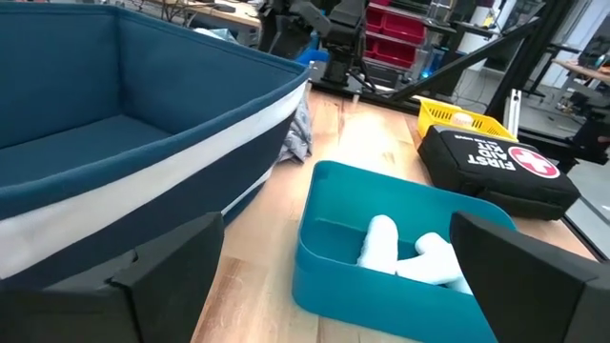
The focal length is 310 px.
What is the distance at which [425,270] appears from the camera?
25.0 cm

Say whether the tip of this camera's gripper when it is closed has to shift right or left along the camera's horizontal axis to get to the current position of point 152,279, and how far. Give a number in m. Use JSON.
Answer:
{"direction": "left", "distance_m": 0.044}

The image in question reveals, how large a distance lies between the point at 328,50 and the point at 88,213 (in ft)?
2.02

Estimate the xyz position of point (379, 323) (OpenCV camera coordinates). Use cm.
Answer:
(5.2, 10.7, 22.1)

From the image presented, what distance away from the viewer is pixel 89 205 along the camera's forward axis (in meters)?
0.12

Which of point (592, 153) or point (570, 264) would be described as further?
point (592, 153)

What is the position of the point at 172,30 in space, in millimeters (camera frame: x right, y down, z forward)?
(-156, -167, 353)

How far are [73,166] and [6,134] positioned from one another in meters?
0.06

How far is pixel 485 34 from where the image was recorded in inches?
121.68

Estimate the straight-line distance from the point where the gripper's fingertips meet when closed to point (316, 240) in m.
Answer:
0.19

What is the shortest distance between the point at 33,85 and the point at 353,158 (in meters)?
0.37

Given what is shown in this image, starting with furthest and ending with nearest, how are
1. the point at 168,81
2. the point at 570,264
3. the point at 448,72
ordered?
1. the point at 448,72
2. the point at 168,81
3. the point at 570,264

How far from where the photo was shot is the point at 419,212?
30.0 centimetres

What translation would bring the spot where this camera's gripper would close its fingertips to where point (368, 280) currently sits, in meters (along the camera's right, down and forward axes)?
(0.029, 0.050, 0.089)

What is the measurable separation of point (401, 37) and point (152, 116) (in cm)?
380.0

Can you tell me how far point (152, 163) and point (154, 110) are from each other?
0.28 m

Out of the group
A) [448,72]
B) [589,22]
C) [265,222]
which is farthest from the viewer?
[589,22]

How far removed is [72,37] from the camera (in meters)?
0.32

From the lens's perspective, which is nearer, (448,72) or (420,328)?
(420,328)

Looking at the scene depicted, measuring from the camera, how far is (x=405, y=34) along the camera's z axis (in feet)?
11.78

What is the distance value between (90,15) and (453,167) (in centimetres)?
45.7

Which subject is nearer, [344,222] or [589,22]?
[344,222]

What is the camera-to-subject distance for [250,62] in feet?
1.09

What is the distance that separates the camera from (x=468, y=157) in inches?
15.66

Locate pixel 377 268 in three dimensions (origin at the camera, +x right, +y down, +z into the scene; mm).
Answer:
(56, 74, 244)

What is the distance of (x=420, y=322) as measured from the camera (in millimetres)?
212

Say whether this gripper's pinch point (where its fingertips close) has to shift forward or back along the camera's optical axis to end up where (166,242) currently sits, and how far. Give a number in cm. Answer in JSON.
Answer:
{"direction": "back", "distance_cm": 3.0}
